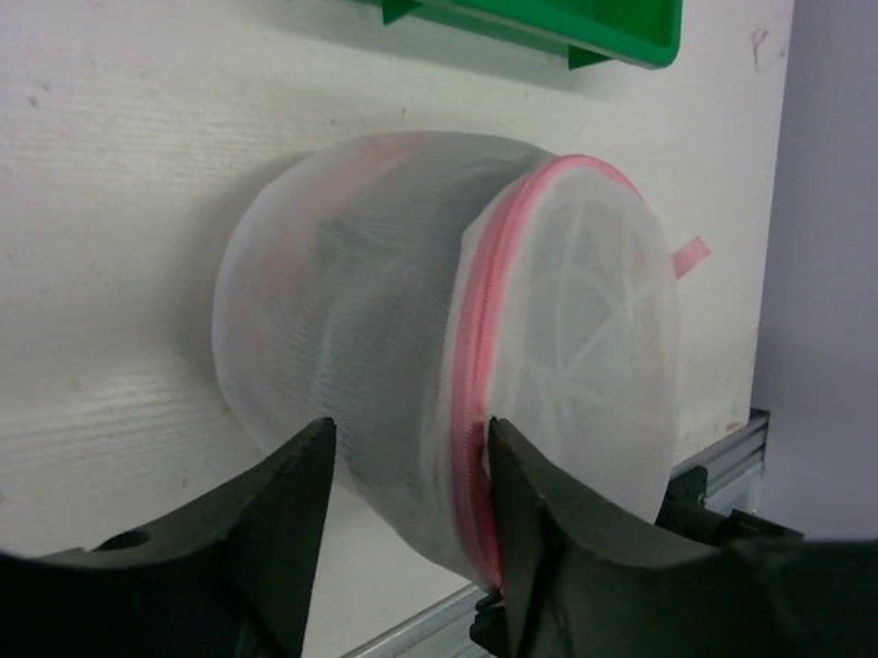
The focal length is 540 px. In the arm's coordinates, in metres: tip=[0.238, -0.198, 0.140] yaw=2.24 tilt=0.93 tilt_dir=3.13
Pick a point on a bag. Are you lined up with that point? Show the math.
Bag: pixel (421, 284)
Going straight down, the gripper lands at: (418, 421)
Error right in the image: about 0.006 m
Error up in the image: about 0.037 m
Image right, in the arm's axes = (cos(yaw), sin(yaw)) = (cos(2.24), sin(2.24)) = (-0.620, 0.784)
Image up, in the arm's axes = (-sin(yaw), cos(yaw)) = (-0.784, -0.620)
Move = error right * image right + error up * image up = 0.006 * (-0.620, 0.784) + 0.037 * (-0.784, -0.620) = (-0.033, -0.018) m
Target = tip + move = (0.238, -0.198) + (-0.033, -0.018) = (0.205, -0.216) m
Length of the move = sqrt((-0.033)^2 + (-0.018)^2) = 0.038 m
Lined up (within 0.02 m)? 0.038 >= 0.02, so no
